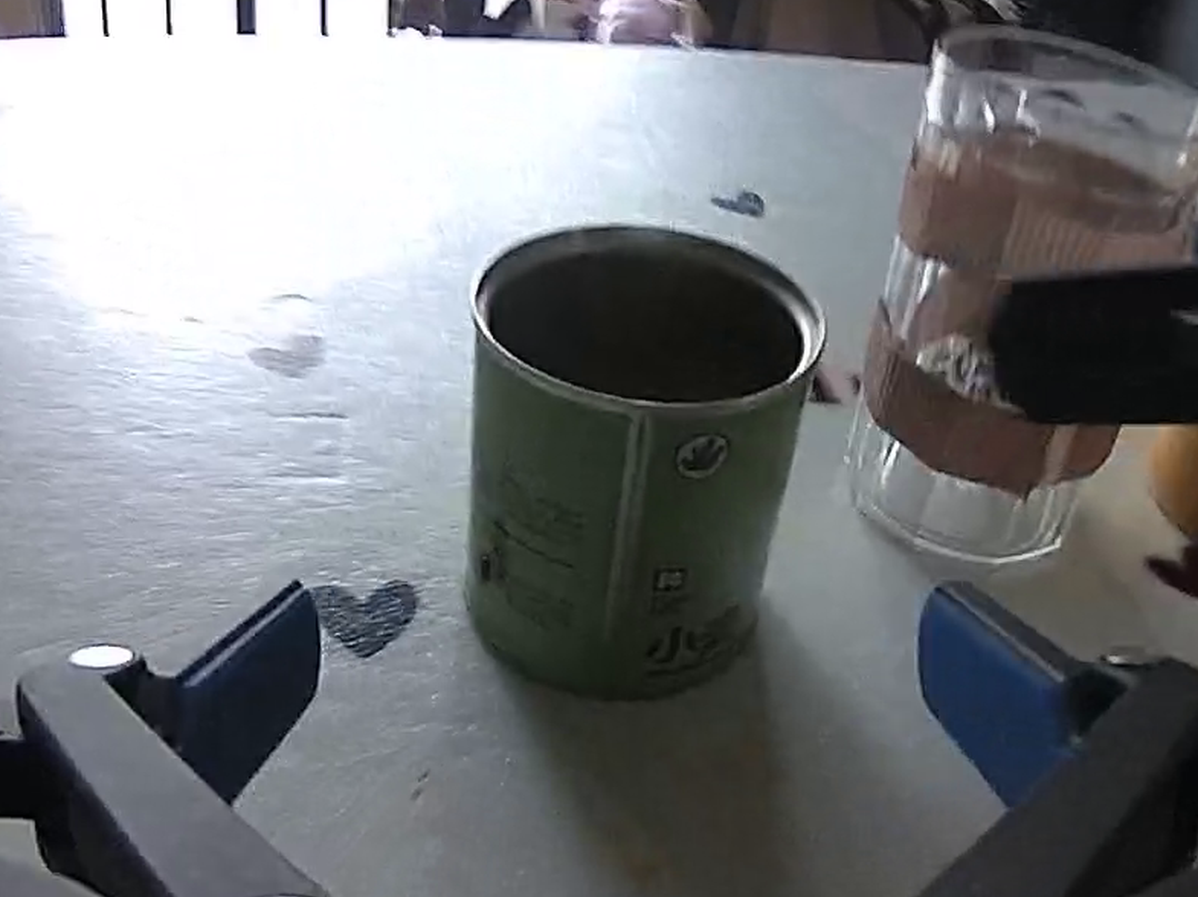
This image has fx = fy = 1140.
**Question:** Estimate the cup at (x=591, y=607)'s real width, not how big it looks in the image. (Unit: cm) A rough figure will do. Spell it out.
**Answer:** Six centimetres.

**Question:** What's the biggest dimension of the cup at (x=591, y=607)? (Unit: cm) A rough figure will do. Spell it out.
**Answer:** Ten centimetres.

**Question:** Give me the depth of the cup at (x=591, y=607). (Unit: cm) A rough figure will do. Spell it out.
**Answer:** Twenty-three centimetres.

